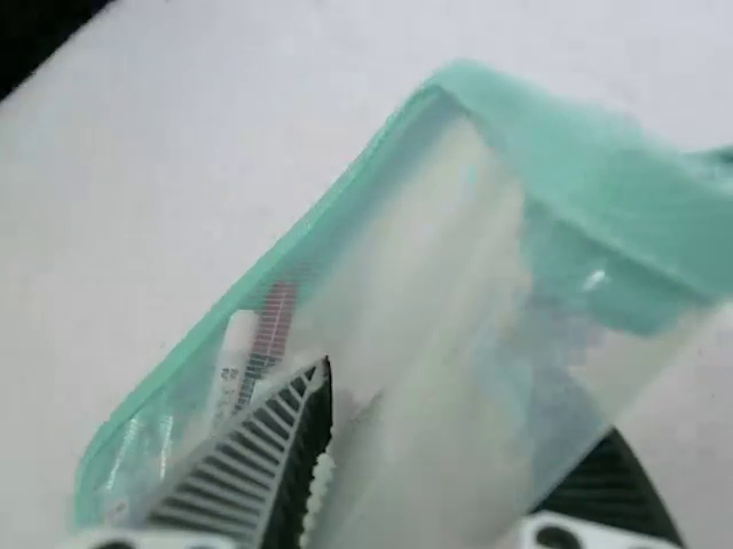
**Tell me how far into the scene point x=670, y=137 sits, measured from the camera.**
about 183 mm

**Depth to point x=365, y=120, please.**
about 205 mm

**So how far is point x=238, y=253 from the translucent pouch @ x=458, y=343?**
about 93 mm

